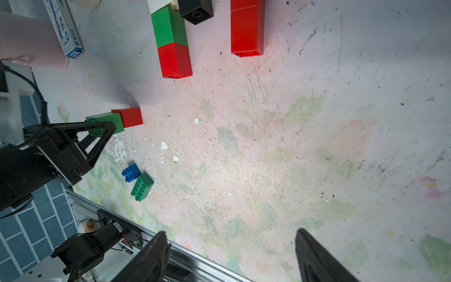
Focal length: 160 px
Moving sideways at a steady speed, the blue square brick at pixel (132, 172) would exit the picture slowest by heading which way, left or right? Right.
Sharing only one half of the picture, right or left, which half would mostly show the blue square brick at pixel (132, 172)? Left.
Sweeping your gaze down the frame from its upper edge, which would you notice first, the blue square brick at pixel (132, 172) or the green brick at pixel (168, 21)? The green brick.
